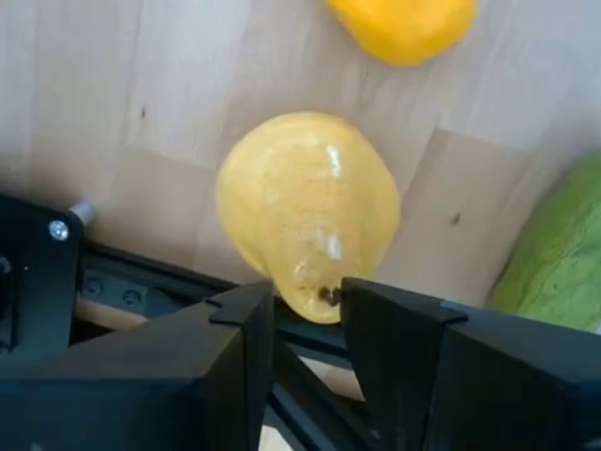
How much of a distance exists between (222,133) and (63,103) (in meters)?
0.08

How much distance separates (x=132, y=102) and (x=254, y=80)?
2.33 inches

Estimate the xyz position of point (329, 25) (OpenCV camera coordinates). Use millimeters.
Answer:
(12, -85, 175)

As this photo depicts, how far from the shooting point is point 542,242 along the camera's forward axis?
0.18 m

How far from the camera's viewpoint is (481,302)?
0.22m

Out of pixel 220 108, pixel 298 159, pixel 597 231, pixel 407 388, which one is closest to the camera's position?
pixel 407 388

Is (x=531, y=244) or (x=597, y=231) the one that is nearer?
(x=597, y=231)

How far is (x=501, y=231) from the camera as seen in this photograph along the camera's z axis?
20.8cm

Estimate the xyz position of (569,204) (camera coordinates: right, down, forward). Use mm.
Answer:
(107, -8, 172)

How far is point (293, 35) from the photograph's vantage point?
0.18m

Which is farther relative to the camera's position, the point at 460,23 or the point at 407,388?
the point at 460,23

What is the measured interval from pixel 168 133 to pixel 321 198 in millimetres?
100

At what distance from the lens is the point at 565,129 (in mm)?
192

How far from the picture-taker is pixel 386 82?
0.18 metres

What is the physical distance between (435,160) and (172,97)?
127 millimetres

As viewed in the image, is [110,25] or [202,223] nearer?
[110,25]

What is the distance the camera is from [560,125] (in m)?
0.19

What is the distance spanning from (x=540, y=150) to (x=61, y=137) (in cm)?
22.7

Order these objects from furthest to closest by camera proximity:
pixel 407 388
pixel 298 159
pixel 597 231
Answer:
pixel 597 231, pixel 298 159, pixel 407 388

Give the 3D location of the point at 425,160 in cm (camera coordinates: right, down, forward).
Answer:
(5.8, -3.0, 19.6)

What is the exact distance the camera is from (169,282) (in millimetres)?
199

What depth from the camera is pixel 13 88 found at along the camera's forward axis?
0.18 m

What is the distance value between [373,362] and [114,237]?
0.17 m
